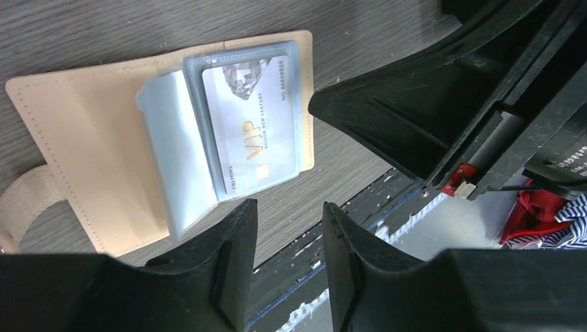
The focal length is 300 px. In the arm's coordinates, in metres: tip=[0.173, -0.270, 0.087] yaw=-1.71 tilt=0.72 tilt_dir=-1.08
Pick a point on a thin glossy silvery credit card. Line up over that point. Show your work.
Thin glossy silvery credit card: at (249, 98)
Spot straight below the gripper: (235, 161)
Offset right in the picture ≈ 0.012 m
Offset up in the picture ≈ 0.040 m
Picture right, in the arm's axes = (cos(yaw), sin(yaw)) = (cos(-1.71), sin(-1.71)) = (-0.139, -0.990)
Picture up, in the arm's axes = (-sin(yaw), cos(yaw)) = (0.990, -0.139)
Move = offset right · picture right + offset up · picture up = 0.012 · (-0.139, -0.990) + 0.040 · (0.990, -0.139) = (0.038, -0.017) m
New position = tip + move = (0.173, -0.270) + (0.038, -0.017) = (0.211, -0.287) m
Distance to move = √(0.038² + (-0.017)²) = 0.042 m
Already lined up (within 0.02 m)? 0.042 ≥ 0.02, so no
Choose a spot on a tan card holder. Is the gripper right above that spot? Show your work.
Tan card holder: at (78, 111)
Spot straight below the gripper: (235, 161)
Offset right in the picture ≈ -0.074 m
Offset up in the picture ≈ 0.043 m
Picture right, in the arm's axes = (cos(yaw), sin(yaw)) = (cos(-1.71), sin(-1.71)) = (-0.139, -0.990)
Picture up, in the arm's axes = (-sin(yaw), cos(yaw)) = (0.990, -0.139)
Move = offset right · picture right + offset up · picture up = -0.074 · (-0.139, -0.990) + 0.043 · (0.990, -0.139) = (0.053, 0.067) m
New position = tip + move = (0.173, -0.270) + (0.053, 0.067) = (0.226, -0.203) m
Distance to move = √(0.053² + 0.067²) = 0.085 m
Lined up (within 0.02 m)? 0.085 ≥ 0.02, so no
